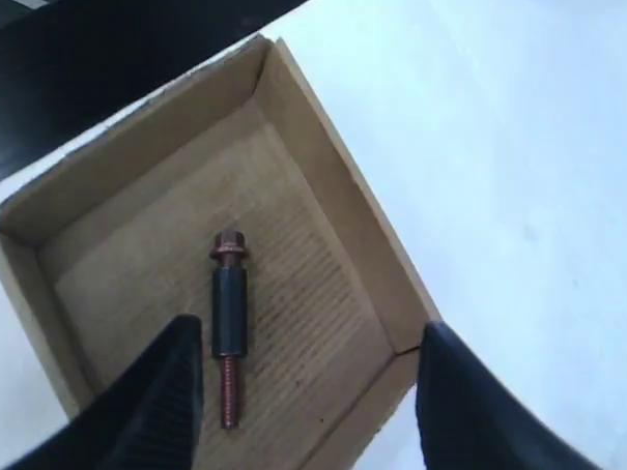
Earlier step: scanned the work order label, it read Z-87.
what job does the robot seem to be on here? Probably bin picking or placing
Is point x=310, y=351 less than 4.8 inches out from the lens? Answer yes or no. No.
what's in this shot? An open cardboard box on a white surface with one dark bolt with a black sleeve inside it, and two black gripper fingers at the bottom edge.
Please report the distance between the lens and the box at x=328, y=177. 9.2 inches.
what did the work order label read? The work order label read Z-87.
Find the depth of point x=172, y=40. 9.8 inches.
